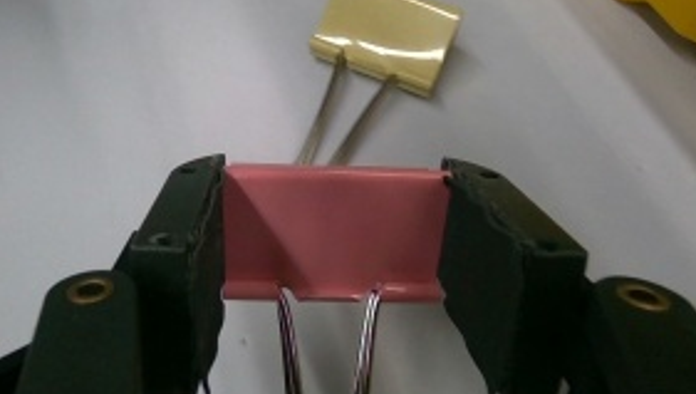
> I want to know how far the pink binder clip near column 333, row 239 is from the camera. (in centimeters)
8.7 centimeters.
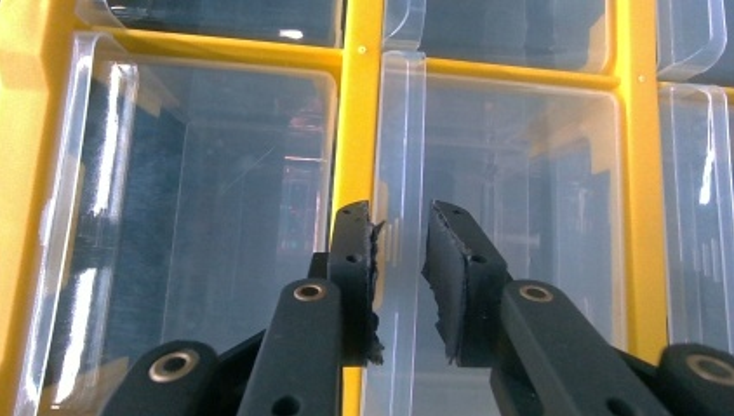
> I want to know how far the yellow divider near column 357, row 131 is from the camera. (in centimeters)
11.9 centimeters.
